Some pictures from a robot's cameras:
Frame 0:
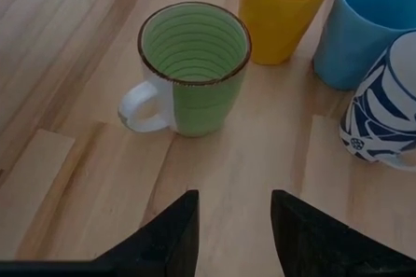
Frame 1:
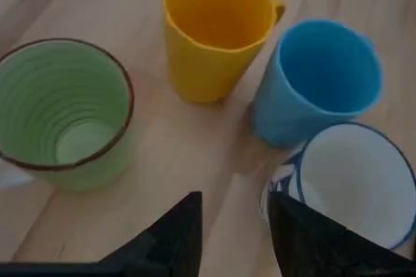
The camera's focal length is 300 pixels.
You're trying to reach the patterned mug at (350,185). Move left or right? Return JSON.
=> {"estimate": "right"}
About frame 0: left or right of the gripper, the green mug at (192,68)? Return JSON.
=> {"estimate": "left"}
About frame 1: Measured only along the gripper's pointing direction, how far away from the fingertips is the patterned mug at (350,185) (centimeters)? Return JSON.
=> {"estimate_cm": 9.4}
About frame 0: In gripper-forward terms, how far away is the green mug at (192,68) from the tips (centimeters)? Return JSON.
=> {"estimate_cm": 20.0}
